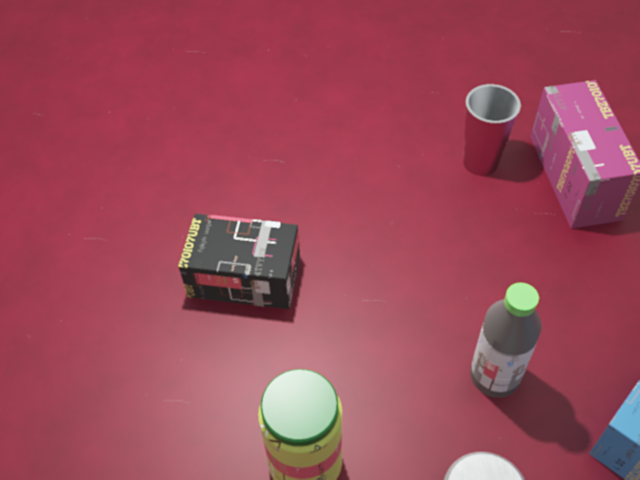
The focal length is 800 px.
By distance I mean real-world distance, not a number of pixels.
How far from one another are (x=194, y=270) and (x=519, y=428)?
402 mm

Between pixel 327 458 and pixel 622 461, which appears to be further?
pixel 622 461

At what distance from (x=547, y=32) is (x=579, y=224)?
37.8 cm

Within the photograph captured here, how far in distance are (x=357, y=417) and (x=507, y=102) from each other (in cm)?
44.4

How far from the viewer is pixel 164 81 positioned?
3.929 feet

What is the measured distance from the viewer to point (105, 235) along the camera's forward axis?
103.2 centimetres

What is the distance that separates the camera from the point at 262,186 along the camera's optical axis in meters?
1.07

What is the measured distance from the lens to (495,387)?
0.87 m

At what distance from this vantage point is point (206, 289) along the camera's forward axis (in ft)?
3.12

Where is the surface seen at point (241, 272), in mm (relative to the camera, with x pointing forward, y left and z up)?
(913, 90, -37)

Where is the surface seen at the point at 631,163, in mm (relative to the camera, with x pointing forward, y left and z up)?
(959, -373, 92)

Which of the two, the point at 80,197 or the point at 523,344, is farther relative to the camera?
the point at 80,197

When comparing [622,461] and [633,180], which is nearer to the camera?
[622,461]

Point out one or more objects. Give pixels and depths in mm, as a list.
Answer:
- bottle (506,342): 794 mm
- box (585,154): 969 mm

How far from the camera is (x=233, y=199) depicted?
3.486 ft

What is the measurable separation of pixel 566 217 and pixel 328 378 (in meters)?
0.38

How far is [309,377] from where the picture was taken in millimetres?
746

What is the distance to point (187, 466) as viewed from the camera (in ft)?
2.79
